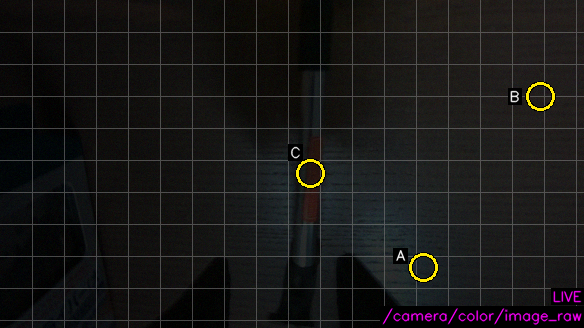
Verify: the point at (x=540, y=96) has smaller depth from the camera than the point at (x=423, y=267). Yep
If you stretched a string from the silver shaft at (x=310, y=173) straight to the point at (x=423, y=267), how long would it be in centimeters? 9.4 cm
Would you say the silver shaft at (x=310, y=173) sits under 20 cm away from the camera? Yep
